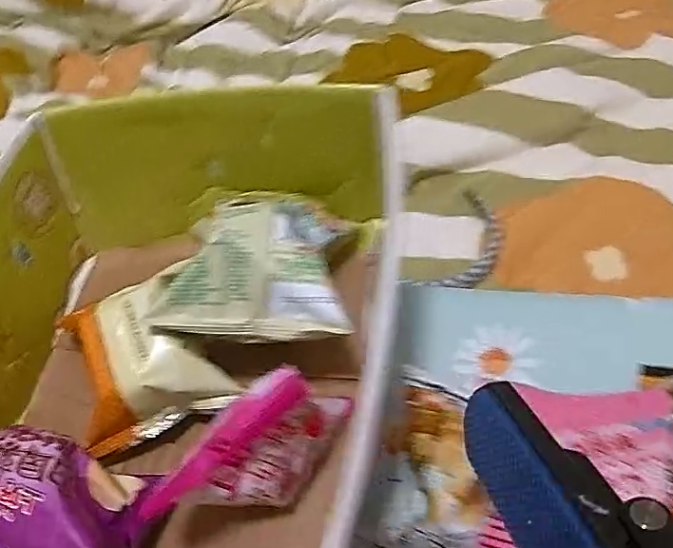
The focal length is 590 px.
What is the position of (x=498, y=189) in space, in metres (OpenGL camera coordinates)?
(0.191, 0.093, -0.660)

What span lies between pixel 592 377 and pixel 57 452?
0.306m

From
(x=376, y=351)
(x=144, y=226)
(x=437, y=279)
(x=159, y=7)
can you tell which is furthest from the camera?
(x=159, y=7)

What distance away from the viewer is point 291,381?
0.272 meters

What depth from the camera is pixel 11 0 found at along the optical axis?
37.81 inches

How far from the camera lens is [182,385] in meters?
0.317

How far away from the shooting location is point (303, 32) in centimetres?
91.3

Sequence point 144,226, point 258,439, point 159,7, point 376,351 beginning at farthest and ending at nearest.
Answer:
point 159,7
point 144,226
point 258,439
point 376,351

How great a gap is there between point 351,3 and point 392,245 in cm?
80.4

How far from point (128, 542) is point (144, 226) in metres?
0.235

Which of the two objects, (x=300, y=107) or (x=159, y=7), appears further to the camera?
(x=159, y=7)

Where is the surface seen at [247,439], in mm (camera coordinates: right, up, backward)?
(-40, -78, -267)

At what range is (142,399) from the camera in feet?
1.028

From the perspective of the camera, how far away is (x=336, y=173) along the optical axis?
371mm

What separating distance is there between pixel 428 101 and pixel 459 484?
0.600 m

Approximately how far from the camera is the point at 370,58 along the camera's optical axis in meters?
0.828

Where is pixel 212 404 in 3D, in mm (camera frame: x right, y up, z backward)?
(-69, -76, -325)

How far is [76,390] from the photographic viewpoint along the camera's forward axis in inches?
14.41

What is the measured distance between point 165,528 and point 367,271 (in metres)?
0.203

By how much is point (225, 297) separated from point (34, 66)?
0.862m

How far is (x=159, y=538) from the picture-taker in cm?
30.0

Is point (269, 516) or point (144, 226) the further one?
point (144, 226)

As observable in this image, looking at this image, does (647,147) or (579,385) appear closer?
(579,385)
